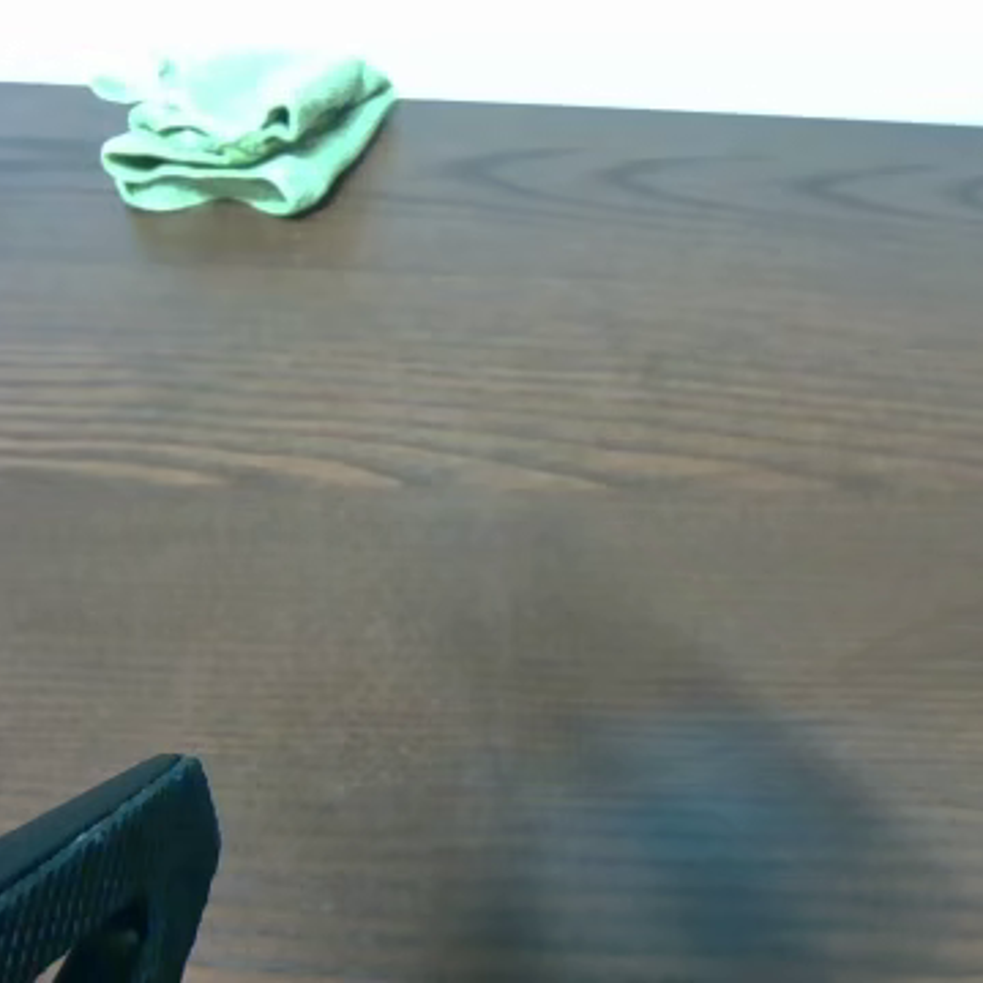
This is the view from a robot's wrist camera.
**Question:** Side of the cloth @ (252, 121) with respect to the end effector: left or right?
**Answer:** left

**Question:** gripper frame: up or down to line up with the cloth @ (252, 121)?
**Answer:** up

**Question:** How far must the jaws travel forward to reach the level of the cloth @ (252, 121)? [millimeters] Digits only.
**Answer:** 393

